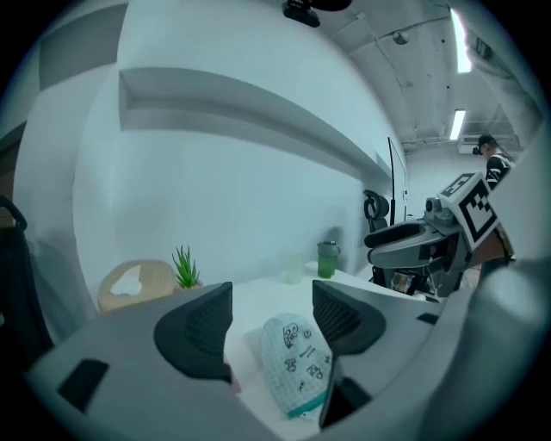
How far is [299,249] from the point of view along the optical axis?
0.702 metres

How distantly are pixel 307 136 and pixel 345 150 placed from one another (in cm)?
34.4

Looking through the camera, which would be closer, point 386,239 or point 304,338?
point 386,239

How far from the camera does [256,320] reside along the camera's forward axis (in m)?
0.284

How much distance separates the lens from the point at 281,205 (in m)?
0.617

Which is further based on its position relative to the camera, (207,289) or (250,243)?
(250,243)

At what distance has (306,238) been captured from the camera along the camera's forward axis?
72.5 cm

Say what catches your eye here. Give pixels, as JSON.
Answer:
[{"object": "pouch", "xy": [297, 363]}]

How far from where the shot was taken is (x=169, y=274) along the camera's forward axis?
21.5 cm

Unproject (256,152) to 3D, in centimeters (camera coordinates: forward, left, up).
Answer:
(52.4, 7.9, 29.0)

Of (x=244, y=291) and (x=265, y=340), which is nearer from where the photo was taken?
(x=265, y=340)

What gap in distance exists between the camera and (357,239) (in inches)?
44.23

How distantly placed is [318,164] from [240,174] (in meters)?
0.494

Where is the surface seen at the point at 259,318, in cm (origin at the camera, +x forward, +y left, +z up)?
(29.4, 3.9, -26.0)

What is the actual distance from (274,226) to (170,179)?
1.518ft

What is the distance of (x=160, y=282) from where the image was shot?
18.5 centimetres

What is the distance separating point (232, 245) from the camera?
50.6 centimetres

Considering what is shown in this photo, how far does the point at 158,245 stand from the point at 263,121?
668 mm
